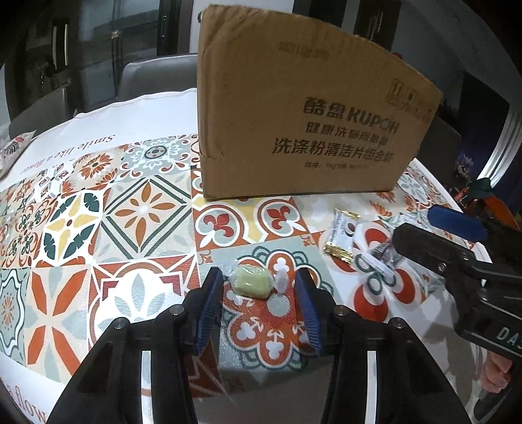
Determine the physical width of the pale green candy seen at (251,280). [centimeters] I'd estimate 2.0 centimeters.
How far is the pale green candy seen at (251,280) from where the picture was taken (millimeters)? Approximately 119 millimeters.
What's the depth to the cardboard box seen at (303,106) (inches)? The camera is 4.6 inches from the cardboard box seen at (303,106).
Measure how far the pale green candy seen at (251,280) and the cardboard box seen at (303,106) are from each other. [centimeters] Around 11.8 centimeters, point to point.
